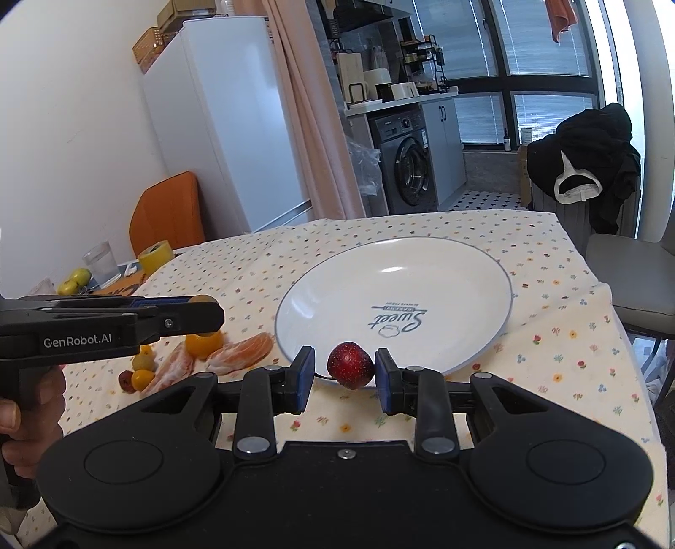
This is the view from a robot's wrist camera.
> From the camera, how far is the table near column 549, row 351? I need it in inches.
8.2 inches
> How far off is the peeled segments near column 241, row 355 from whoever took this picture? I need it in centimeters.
27.8 centimeters
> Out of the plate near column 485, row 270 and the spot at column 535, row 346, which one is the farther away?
the plate near column 485, row 270
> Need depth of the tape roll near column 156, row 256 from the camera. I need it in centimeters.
57.3 centimeters
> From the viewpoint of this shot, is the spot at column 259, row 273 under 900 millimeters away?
yes
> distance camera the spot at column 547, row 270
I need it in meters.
0.293 meters
